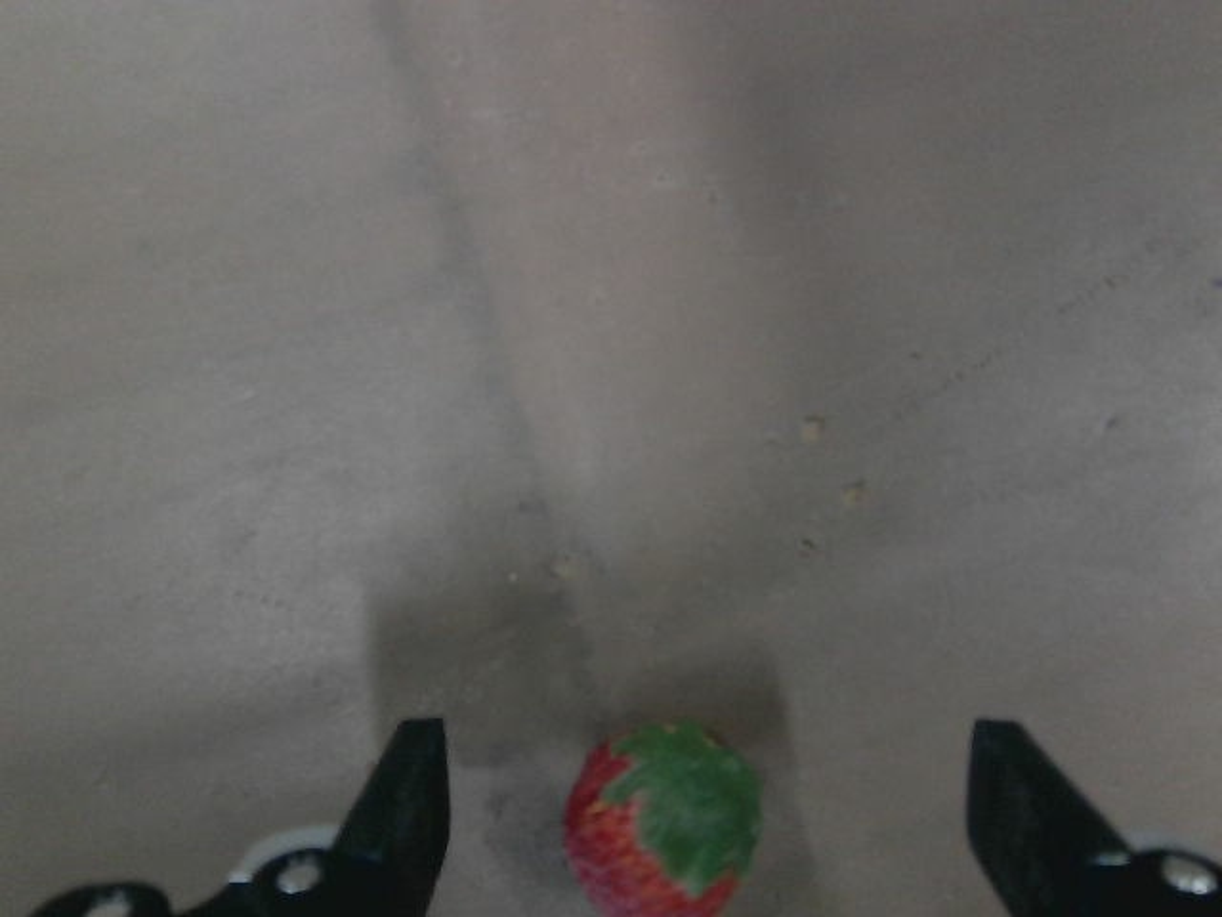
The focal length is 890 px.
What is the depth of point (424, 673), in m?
0.161
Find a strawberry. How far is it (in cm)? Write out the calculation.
Position in the image: (663, 803)
Edge pixels: (566, 819), (758, 819)
Size in pixels = 758 - 566 = 192 px
Actual size: about 3.2 cm
Depth = focal length * actual size / size in pixels = 890 * 3.2 / 192 = 14.8 cm
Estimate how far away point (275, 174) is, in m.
0.151
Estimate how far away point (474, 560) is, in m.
0.160
